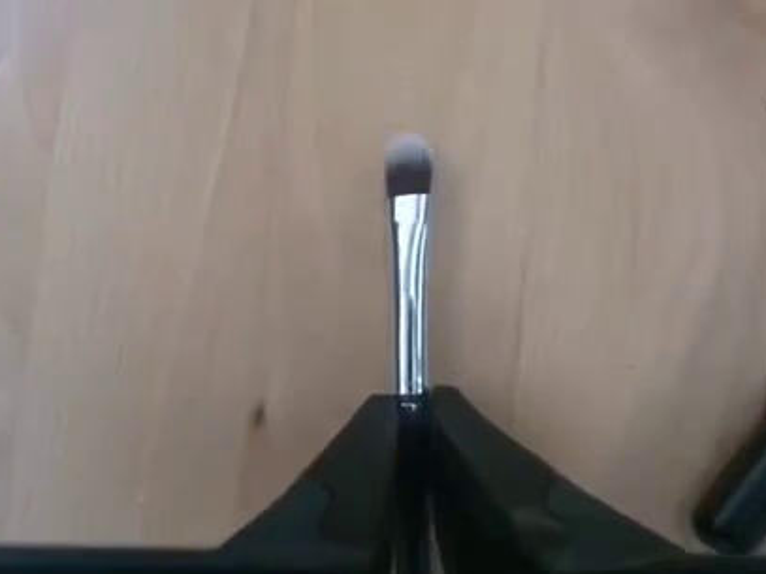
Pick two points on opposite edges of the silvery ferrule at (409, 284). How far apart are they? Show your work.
True span ≈ 3.1 cm
Edge pixels: (409, 194), (409, 394)
Span in pixels = 394 - 194 = 200 px
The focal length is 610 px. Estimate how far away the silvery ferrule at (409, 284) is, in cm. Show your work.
Depth = focal length · true span / span in pixels = 610 · 3.1 / 200 = 9.5 cm
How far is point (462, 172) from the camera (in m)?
0.09
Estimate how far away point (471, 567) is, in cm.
8.1
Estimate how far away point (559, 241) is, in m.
0.09
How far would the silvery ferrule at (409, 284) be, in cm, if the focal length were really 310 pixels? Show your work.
Depth = focal length · true span / span in pixels = 310 · 3.1 / 200 = 4.8 cm
